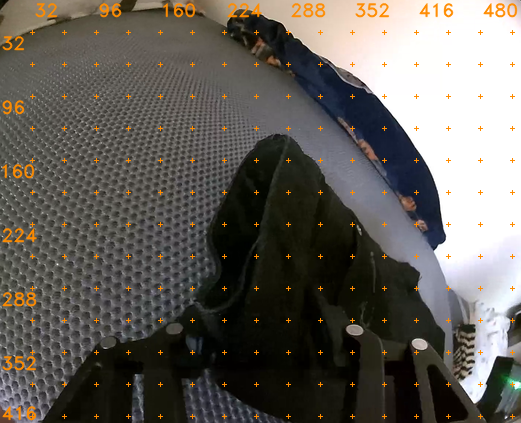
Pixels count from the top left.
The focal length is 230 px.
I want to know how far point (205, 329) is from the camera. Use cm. about 8.1 cm
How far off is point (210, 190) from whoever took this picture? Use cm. about 15.1 cm
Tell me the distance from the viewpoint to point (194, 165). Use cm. about 15.2 cm
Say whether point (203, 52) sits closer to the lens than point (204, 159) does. no
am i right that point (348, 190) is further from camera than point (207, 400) yes
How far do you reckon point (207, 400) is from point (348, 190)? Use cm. about 29.0 cm
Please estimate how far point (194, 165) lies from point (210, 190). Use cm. about 2.2 cm
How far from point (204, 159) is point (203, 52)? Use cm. about 21.3 cm
